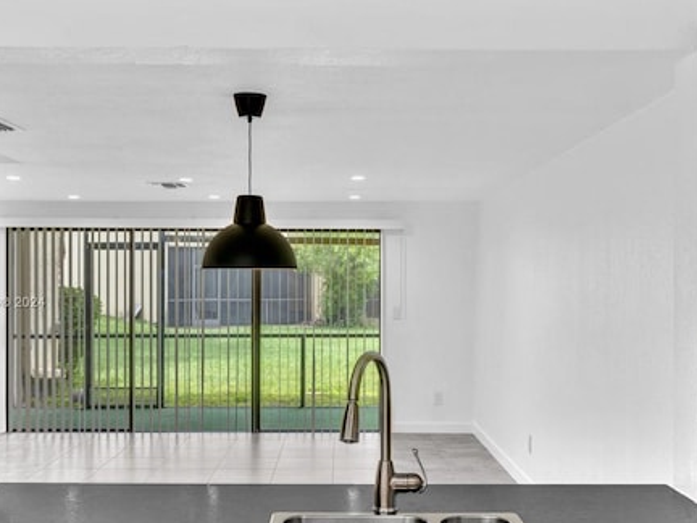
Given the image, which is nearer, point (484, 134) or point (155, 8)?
point (155, 8)

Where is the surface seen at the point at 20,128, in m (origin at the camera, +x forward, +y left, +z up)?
(4.46, 1.69, 0.68)

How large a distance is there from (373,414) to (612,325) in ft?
15.9

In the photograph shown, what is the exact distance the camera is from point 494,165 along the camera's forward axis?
18.9ft

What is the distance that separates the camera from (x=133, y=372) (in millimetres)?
8348

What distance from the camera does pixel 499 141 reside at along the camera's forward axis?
480cm

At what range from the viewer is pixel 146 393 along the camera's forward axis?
8.32 meters

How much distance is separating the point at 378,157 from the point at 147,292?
12.2 ft

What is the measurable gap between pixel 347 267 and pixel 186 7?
6.07m

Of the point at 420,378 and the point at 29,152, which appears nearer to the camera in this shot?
the point at 29,152

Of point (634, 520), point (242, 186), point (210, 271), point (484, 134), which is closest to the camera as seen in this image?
point (634, 520)

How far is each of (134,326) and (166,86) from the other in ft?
17.2

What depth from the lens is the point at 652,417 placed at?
11.8 feet

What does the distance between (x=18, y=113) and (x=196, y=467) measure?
3416 millimetres

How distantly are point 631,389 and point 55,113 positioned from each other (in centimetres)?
296

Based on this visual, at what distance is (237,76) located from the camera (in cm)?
330

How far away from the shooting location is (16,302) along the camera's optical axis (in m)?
8.38

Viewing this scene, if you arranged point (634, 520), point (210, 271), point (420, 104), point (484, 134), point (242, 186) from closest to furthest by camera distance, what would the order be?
point (634, 520) < point (420, 104) < point (484, 134) < point (242, 186) < point (210, 271)

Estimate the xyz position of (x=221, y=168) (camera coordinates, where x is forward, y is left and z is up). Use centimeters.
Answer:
(593, 87, 64)

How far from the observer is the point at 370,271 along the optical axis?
27.6 feet

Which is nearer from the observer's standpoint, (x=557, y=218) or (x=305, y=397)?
(x=557, y=218)

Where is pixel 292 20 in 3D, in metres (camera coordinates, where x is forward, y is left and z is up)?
(2.41, 0.15, 0.67)

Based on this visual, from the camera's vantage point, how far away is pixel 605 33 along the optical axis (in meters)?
2.42
